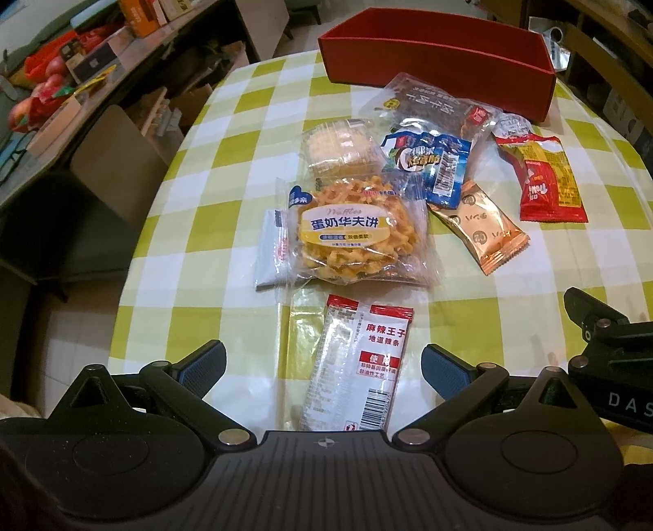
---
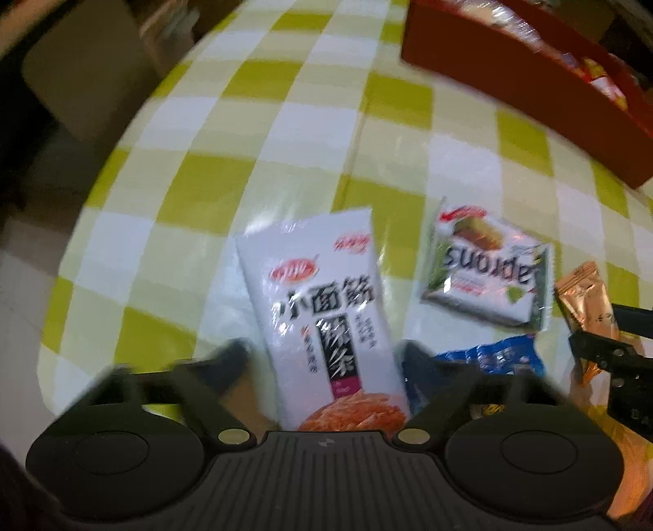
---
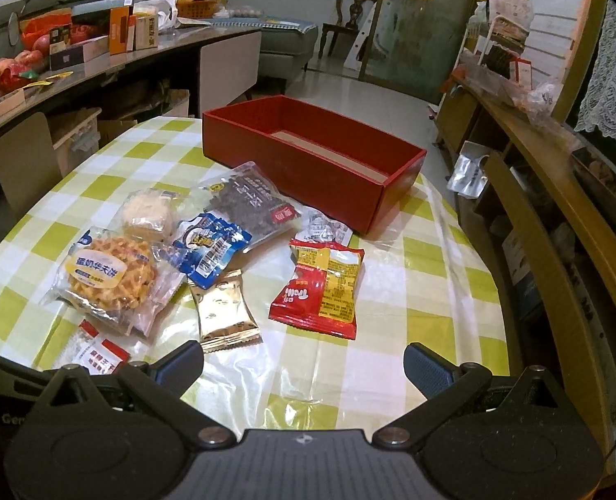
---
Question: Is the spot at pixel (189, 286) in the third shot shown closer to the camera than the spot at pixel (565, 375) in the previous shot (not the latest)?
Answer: no

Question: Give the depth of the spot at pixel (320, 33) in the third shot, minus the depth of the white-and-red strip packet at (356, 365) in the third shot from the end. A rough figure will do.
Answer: 260 cm

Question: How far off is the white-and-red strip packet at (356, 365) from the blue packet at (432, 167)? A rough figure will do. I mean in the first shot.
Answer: 17 cm

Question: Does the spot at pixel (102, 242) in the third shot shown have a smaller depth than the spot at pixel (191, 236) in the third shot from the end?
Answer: yes

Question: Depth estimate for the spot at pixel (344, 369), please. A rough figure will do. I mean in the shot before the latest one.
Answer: 13 cm

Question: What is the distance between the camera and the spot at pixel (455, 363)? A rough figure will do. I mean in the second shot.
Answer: 10 cm

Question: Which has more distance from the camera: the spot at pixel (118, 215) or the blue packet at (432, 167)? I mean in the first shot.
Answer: the spot at pixel (118, 215)

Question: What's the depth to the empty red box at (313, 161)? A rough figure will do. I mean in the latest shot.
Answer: 34 cm

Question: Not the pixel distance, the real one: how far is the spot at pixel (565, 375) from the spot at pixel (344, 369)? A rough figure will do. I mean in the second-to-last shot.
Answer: 16 cm

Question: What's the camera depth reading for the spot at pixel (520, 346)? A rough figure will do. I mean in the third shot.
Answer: 45 cm

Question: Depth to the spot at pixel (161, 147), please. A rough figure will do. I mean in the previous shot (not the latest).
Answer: 20 cm

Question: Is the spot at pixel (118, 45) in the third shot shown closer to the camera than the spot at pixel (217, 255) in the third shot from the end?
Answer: no

